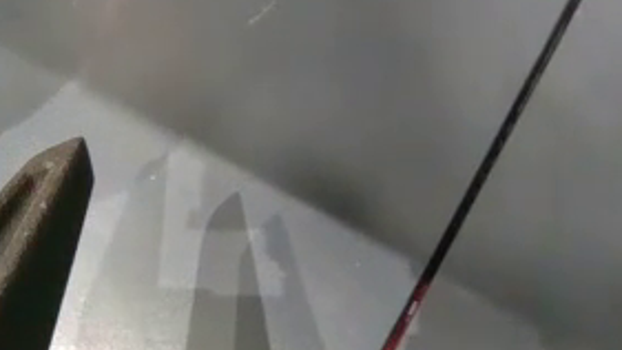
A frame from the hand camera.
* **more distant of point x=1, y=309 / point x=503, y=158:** point x=503, y=158
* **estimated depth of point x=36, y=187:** 0.11 metres
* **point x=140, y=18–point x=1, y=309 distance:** 0.16 metres
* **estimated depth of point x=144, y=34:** 0.23 metres
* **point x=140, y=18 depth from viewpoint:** 0.24 metres
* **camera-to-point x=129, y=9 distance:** 0.24 metres
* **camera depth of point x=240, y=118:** 0.22 metres
